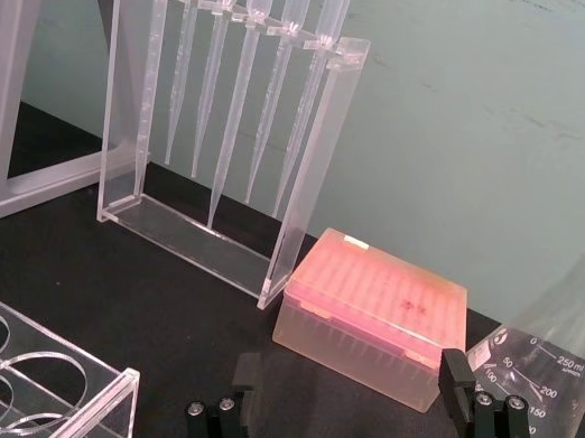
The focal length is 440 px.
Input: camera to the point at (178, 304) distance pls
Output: 302mm
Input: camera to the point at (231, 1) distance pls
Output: 270mm
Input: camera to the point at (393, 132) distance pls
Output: 647mm
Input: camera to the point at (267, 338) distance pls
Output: 293mm
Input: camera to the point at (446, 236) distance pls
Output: 678mm
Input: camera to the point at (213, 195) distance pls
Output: 328mm
